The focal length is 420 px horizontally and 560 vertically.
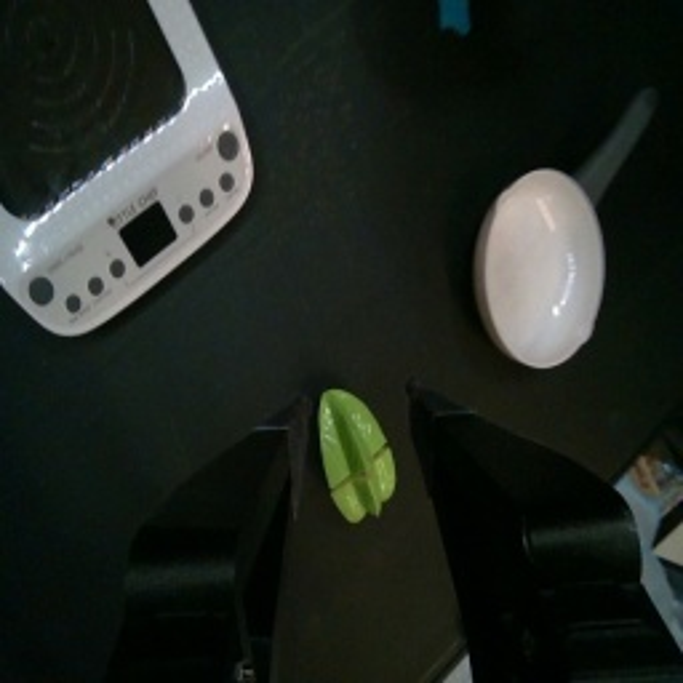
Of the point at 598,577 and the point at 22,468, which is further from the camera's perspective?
the point at 22,468

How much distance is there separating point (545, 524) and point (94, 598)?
0.328m

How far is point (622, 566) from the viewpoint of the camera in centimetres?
7.2

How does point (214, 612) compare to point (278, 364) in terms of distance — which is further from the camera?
point (278, 364)

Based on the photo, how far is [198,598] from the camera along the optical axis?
0.069 metres

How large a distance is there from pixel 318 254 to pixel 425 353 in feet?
0.346

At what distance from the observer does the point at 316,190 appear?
0.313 meters

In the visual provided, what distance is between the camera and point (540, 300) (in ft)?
1.220

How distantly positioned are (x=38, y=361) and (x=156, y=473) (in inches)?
3.69

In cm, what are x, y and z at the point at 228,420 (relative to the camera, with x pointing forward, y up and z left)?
(30.6, -4.2, 8.4)

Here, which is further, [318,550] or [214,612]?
[318,550]

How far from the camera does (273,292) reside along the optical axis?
1.008ft

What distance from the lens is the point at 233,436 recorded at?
308 mm

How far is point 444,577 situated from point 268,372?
21.1 cm

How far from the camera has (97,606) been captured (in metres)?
0.296

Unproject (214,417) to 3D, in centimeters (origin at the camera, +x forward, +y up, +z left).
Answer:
(30.4, -4.0, 9.3)

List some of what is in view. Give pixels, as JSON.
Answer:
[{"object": "starfruit", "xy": [356, 454]}, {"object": "white disc", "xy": [542, 268]}]

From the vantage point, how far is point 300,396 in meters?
0.317
